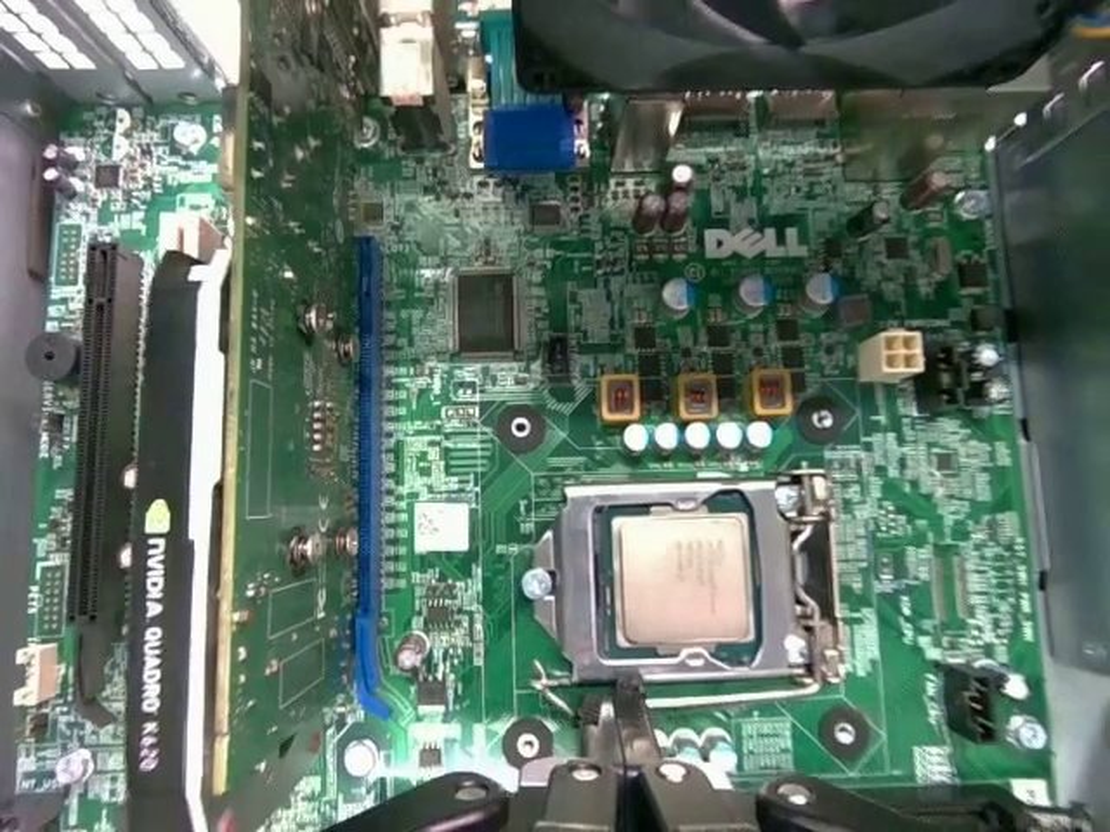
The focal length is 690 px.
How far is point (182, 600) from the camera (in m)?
0.095
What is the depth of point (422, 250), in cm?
17.4
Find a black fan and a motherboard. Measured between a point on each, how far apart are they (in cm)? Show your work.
Black fan: at (576, 44), depth ≈ 11.4 cm
Motherboard: at (580, 425), depth ≈ 17.0 cm
Gap across the image ≈ 6.4 cm
Depth gap = 17.0 - 11.4 = 5.6 cm
Straight-line distance = √(gap across the image² + depth gap²) = √(6.4² + 5.6²) = 8.5 cm
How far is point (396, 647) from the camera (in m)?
0.162
